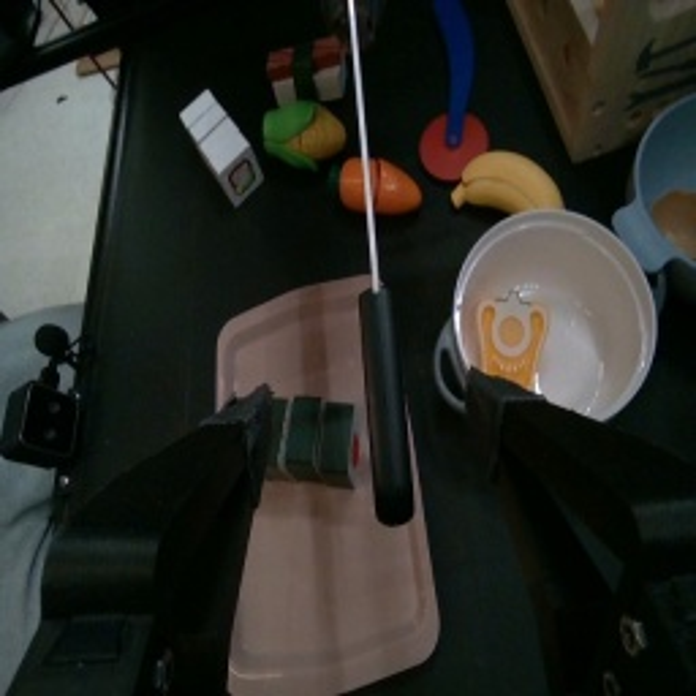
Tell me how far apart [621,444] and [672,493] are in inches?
0.66

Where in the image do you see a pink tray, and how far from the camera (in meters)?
(273,585), 0.310 meters

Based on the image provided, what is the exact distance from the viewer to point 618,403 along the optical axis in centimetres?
24.0

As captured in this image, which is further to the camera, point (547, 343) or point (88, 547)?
point (547, 343)

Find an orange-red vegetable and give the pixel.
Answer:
[379,186]

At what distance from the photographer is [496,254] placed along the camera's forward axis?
11.76 inches

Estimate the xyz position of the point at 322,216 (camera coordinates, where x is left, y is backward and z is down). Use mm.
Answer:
(25, -425, -99)

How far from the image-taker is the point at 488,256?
29.8cm

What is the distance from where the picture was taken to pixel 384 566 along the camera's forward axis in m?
0.30

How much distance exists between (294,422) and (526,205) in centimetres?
21.9

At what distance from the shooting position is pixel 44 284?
164.2 centimetres

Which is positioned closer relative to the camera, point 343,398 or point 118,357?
point 343,398

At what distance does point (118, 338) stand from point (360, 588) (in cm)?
31.0

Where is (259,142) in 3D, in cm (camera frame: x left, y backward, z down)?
(10.0, -48.8, -17.7)

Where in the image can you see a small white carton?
[218,145]

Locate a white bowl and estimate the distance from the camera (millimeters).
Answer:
[558,316], 304 millimeters

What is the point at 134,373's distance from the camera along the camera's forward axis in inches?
16.25

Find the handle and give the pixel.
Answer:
[384,409]

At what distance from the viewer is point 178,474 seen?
90 mm

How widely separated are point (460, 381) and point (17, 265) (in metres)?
2.04

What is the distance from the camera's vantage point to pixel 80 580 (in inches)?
2.76

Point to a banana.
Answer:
(509, 186)
